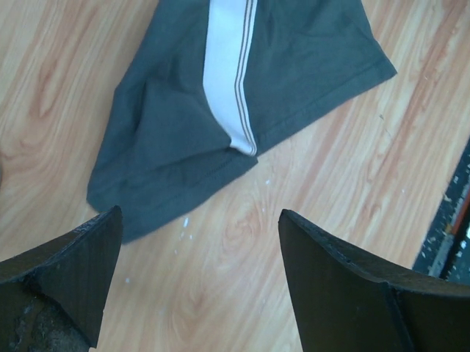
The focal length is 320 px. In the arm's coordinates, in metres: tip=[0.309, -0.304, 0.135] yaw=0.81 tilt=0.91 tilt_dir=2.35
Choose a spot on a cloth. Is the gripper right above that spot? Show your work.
Cloth: at (248, 66)
Where the gripper would land: (194, 202)
Offset right in the picture ≈ 0.045 m
Offset up in the picture ≈ 0.117 m
Picture right, in the arm's axes = (cos(yaw), sin(yaw)) = (cos(0.81), sin(0.81)) = (0.689, 0.724)
Picture up, in the arm's axes = (-sin(yaw), cos(yaw)) = (-0.724, 0.689)
Move = offset right × picture right + offset up × picture up = 0.045 × (0.689, 0.724) + 0.117 × (-0.724, 0.689) = (-0.054, 0.113) m
New position = tip + move = (0.309, -0.304) + (-0.054, 0.113) = (0.255, -0.191) m
Distance to move = √((-0.054)² + 0.113²) = 0.125 m
Lined up (within 0.02 m)? 0.125 ≥ 0.02, so no
